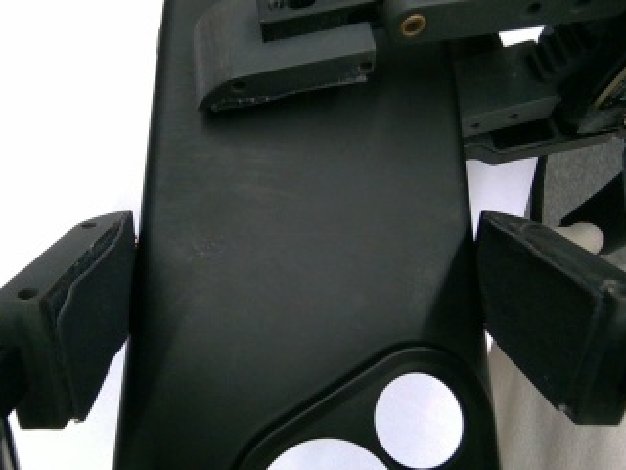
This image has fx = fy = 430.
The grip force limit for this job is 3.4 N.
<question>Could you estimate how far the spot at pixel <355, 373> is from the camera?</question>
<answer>That's 8.6 cm.</answer>
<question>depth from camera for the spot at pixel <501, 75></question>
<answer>It's 12.4 cm away.</answer>
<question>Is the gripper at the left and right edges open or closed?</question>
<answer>Open around the object</answer>
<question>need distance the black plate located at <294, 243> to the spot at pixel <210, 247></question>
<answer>1.7 cm or so.</answer>
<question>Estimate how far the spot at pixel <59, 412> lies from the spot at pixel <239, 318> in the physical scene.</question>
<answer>They're about 3.5 cm apart.</answer>
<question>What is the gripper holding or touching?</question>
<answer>It has a flat, black, panel-like object between its jaws.</answer>
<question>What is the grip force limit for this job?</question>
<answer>3.4 N</answer>
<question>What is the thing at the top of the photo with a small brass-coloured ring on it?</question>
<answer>It looks like part of another dark mechanical arm or gripper.</answer>
